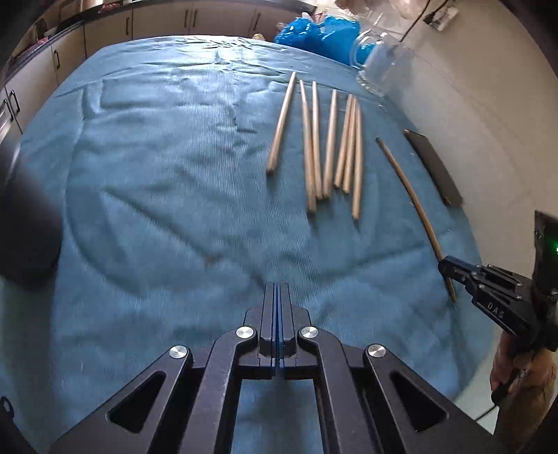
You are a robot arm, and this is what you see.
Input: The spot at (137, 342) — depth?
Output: I'd estimate 9.2 cm.
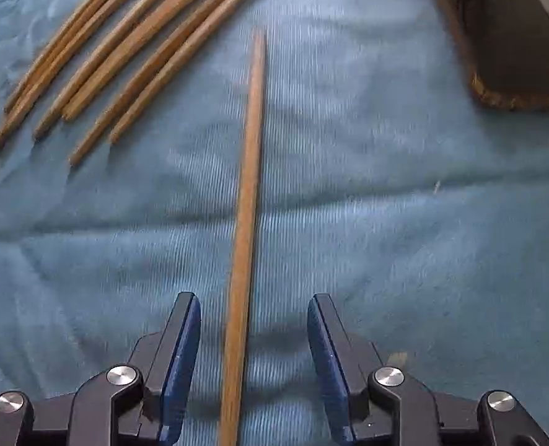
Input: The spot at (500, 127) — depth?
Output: I'd estimate 15.8 cm.
